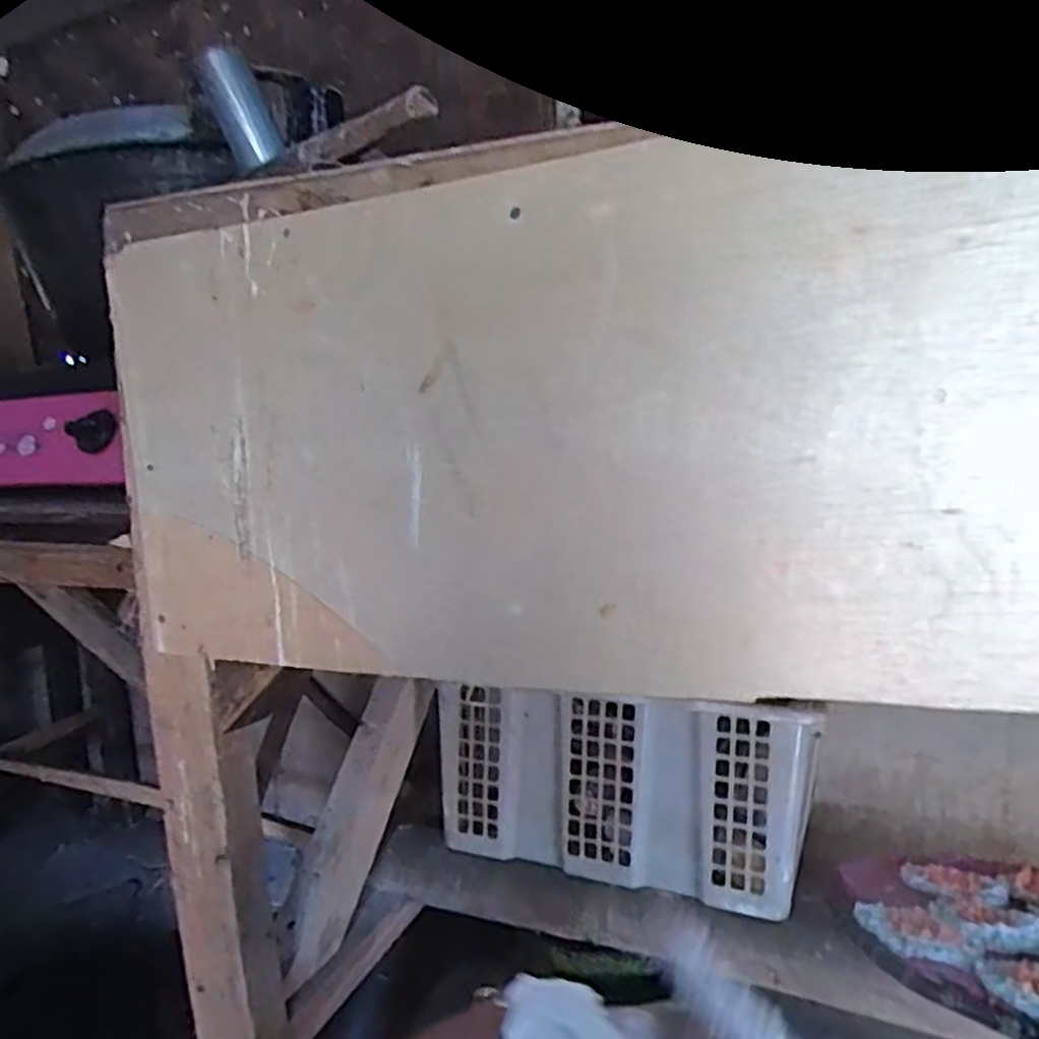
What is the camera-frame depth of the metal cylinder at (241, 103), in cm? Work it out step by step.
Edge pixels: (211, 46), (268, 166)
Actual span across the line of sight ≈ 8.7 cm
Span in the image = √((268 - 211)² + (166 - 46)²) = 133 px
Focal length ≈ 760 px
Distance from the camera = focal length × actual span / span in the image = 760 × 8.7 / 133 = 49.7 cm
